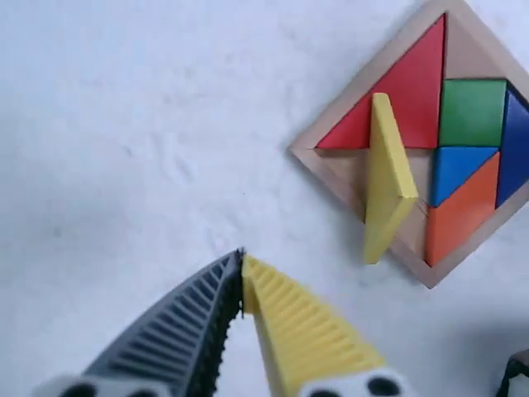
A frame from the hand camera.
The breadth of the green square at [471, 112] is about 3.4 cm.
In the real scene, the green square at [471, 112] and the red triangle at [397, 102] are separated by 4.0 cm, point to point.
